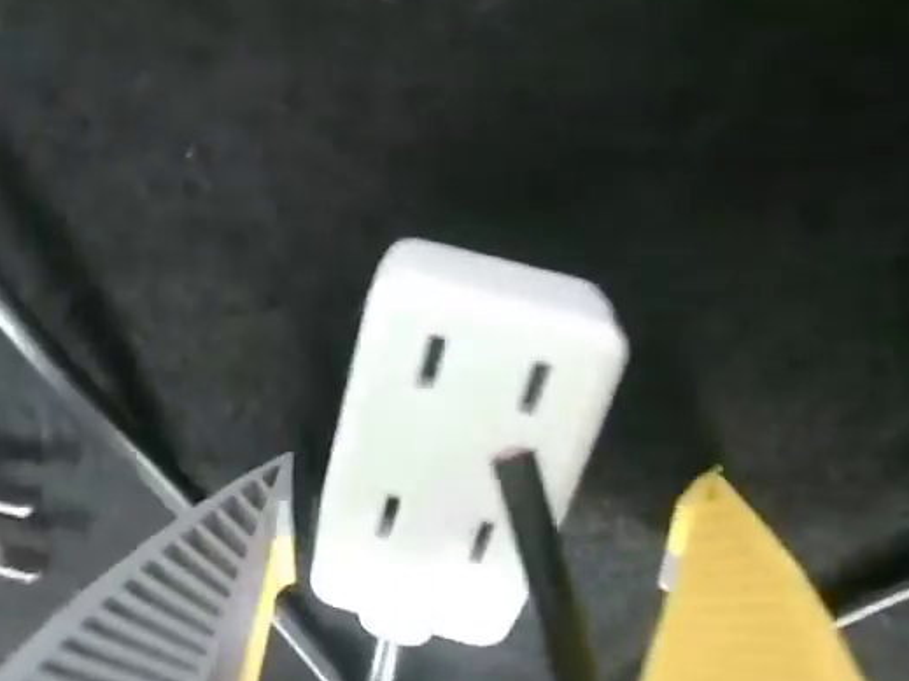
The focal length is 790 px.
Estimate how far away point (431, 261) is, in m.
0.091
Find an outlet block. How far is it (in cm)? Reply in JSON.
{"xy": [475, 422], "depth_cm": 9.2}
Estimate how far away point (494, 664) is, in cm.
13.0
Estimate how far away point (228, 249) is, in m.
0.113
